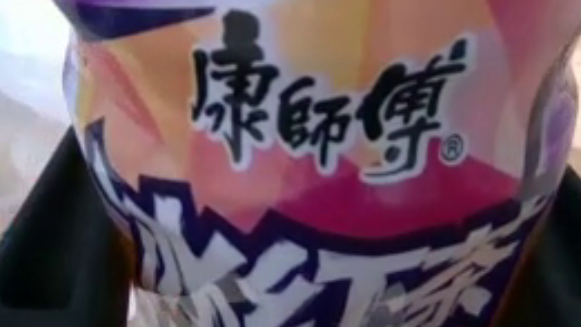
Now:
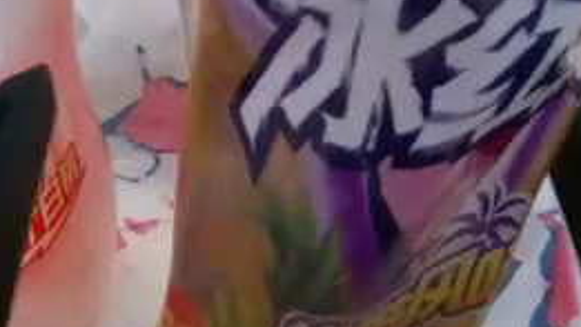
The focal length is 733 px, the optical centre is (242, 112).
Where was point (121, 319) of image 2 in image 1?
hidden
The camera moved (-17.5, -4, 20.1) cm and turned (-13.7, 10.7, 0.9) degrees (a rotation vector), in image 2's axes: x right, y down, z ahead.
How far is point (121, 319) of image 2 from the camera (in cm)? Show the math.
Same point in image 1: hidden, so can't triangulate
Estimated depth ≈ 18.1 cm
